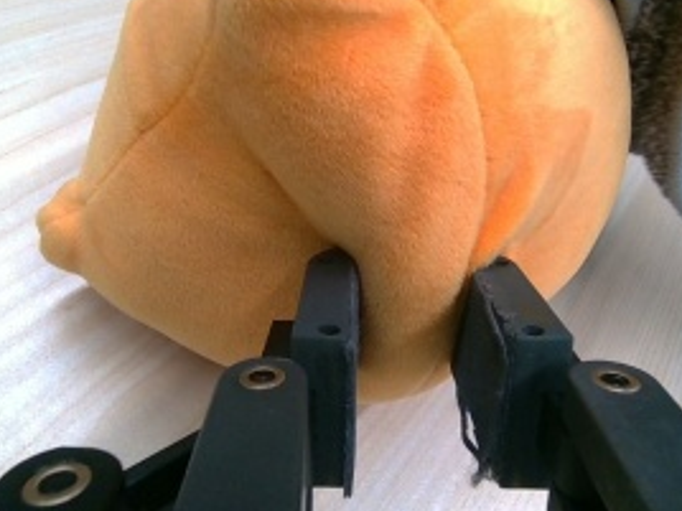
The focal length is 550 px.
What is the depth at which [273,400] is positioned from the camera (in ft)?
0.216

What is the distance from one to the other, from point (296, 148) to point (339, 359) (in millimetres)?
32

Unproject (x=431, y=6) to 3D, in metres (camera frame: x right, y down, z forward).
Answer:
(0.013, -0.036, 0.080)

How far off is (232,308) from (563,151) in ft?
0.220

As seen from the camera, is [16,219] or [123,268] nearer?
[123,268]

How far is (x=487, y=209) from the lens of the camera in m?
0.091

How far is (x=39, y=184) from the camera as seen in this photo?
0.168 m

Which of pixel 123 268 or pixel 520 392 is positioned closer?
pixel 520 392

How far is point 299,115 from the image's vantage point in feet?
0.265

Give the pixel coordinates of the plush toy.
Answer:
[382, 169]

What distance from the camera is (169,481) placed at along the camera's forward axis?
67 mm

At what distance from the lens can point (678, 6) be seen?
13.8cm

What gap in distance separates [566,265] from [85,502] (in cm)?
10.5

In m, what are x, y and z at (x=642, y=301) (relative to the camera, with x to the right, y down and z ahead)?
(0.125, 0.019, 0.224)

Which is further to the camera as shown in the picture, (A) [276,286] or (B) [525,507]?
(B) [525,507]

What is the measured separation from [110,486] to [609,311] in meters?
0.203

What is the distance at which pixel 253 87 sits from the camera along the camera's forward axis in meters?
0.081

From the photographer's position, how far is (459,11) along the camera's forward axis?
81 mm
